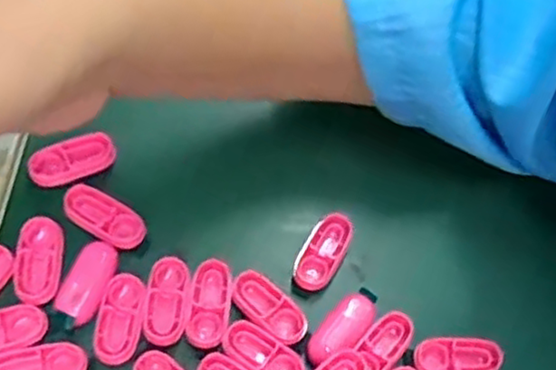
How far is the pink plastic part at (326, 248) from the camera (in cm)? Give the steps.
Edges: (345, 215), (301, 291)
True size ≈ 3.6 cm
Size in the image = √((345 - 301)² + (291 - 215)²) = 88 px
Focal length ≈ 670 px
Distance from the camera = focal length × true size / size in the image = 670 × 3.6 / 88 = 27.4 cm
